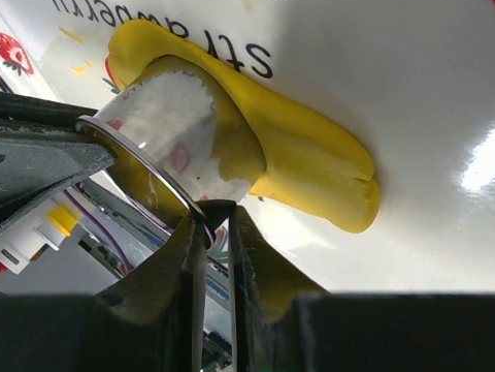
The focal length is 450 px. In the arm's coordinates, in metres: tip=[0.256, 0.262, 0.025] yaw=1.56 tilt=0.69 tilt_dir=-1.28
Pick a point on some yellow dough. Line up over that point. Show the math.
Yellow dough: pixel (318, 178)
Where the gripper would land: (259, 160)
Error right in the image ≈ 0.023 m
Error up in the image ≈ 0.025 m, ignoring height (the point only appears below the landing spot because of the viewpoint)
Image right, in the arm's axes = (cos(yaw), sin(yaw)) = (cos(1.56), sin(1.56)) = (0.011, 1.000)
Image up, in the arm's axes = (-sin(yaw), cos(yaw)) = (-1.000, 0.011)
Move = error right × image right + error up × image up = 0.023 × (0.011, 1.000) + 0.025 × (-1.000, 0.011) = (-0.025, 0.023) m
Target = tip + move = (0.256, 0.262) + (-0.025, 0.023) = (0.231, 0.285) m
Length of the move = √((-0.025)² + 0.023²) = 0.034 m
Lined up already (within 0.02 m)? 0.034 ≥ 0.02, so no
